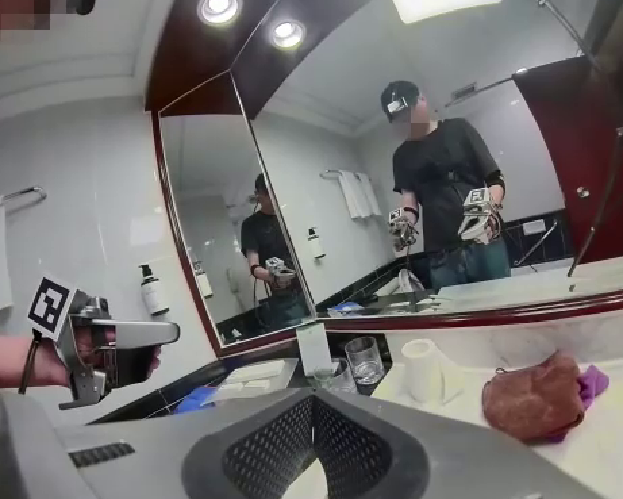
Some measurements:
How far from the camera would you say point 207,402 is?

Approximately 44.1 centimeters

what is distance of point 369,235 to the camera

Approximately 158.8 centimeters

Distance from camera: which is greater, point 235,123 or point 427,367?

Point 235,123

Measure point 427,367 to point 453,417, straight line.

Approximately 9.8 centimeters

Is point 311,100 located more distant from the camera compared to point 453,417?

Yes

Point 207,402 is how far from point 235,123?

Approximately 124.5 centimeters

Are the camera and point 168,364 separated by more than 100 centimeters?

No

